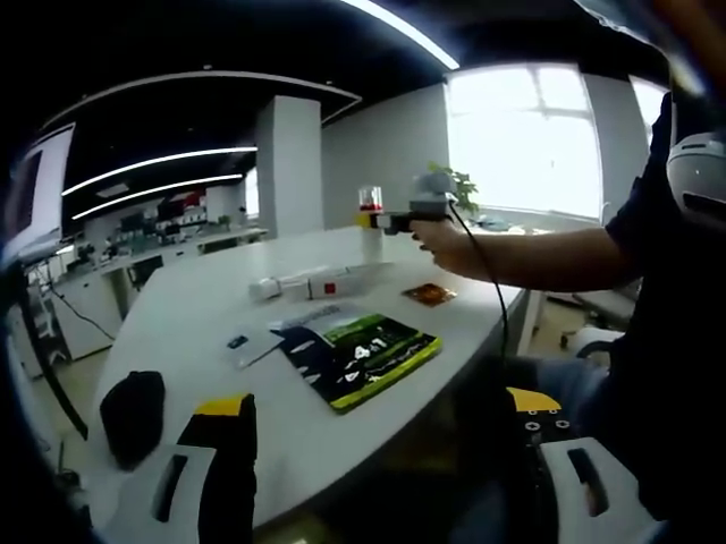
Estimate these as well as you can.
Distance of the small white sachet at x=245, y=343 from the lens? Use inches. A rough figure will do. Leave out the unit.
9
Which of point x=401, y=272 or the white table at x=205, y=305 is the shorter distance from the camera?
white table at x=205, y=305
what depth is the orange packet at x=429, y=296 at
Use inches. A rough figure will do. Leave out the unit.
13
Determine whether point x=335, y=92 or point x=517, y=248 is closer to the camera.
point x=517, y=248
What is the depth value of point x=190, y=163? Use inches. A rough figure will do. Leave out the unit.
138
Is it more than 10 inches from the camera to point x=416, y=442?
no
